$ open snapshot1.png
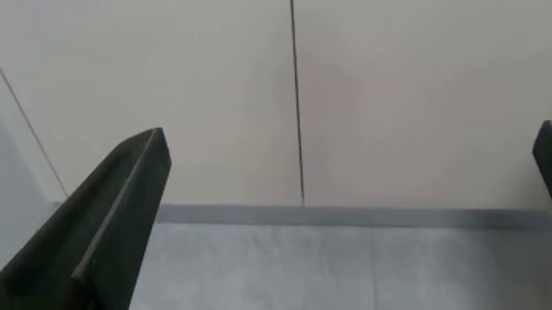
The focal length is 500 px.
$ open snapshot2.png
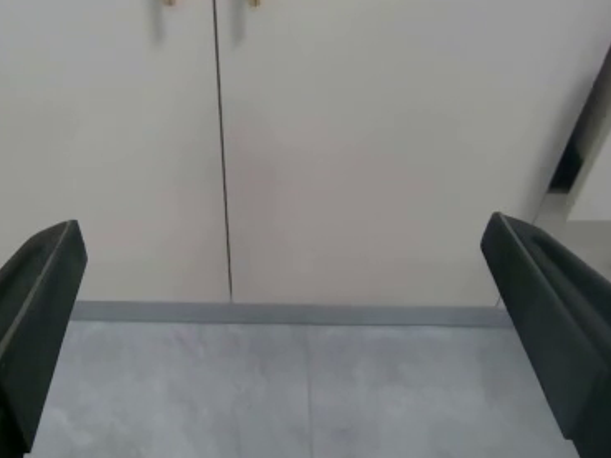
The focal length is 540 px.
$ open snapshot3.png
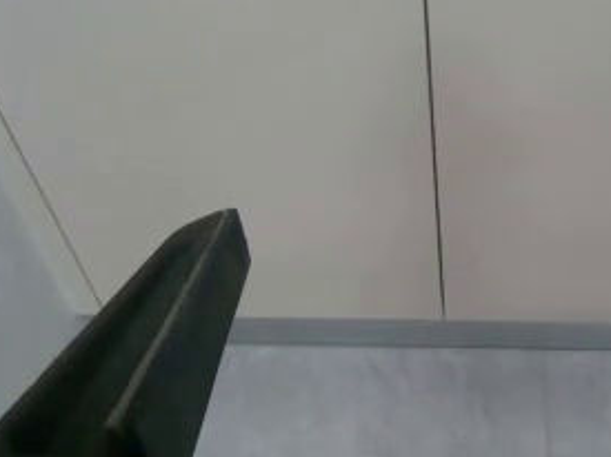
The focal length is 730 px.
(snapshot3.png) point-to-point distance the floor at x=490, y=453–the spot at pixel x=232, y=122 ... 49.4 cm.
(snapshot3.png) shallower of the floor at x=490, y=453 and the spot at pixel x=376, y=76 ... The spot at pixel x=376, y=76.
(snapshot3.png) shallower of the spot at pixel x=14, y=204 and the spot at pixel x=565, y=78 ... The spot at pixel x=565, y=78.
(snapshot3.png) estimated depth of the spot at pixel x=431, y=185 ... 73.1 cm.
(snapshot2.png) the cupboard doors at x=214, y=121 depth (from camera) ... 64.7 cm.
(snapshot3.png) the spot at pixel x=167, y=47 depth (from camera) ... 68.5 cm.
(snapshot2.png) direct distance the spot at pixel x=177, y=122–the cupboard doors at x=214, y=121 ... 4.5 cm.
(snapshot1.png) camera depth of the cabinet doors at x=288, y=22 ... 63.1 cm.
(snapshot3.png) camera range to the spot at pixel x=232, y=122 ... 72.6 cm.
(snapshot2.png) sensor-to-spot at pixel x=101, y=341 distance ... 94.0 cm.
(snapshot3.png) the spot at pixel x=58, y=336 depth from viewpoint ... 94.0 cm.
